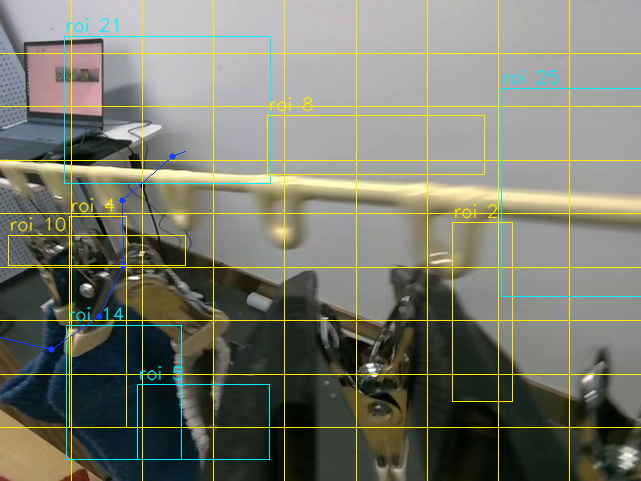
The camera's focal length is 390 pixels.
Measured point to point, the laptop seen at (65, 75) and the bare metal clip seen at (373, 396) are 1.263 meters apart.
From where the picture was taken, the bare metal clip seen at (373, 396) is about 0.084 meters away.
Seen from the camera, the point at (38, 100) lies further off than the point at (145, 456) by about 0.880 meters.
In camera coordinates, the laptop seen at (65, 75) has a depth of 1.023 meters.
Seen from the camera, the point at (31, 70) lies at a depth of 1.067 meters.
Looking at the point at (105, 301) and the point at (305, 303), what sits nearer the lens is the point at (305, 303).
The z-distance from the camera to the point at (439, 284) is 0.086 meters.
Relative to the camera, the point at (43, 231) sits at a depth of 0.157 meters.
